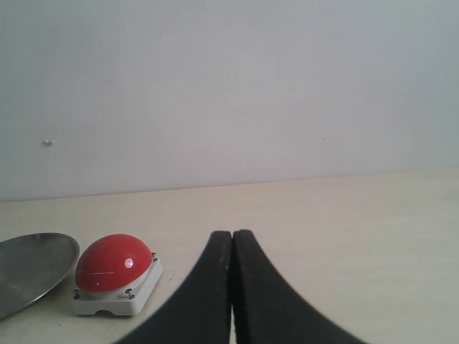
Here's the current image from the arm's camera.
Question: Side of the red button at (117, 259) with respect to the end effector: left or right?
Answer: left

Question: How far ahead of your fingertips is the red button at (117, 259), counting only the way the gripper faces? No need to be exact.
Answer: 25 centimeters

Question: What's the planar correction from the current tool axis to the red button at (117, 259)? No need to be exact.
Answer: left by 13 centimeters / down by 18 centimeters

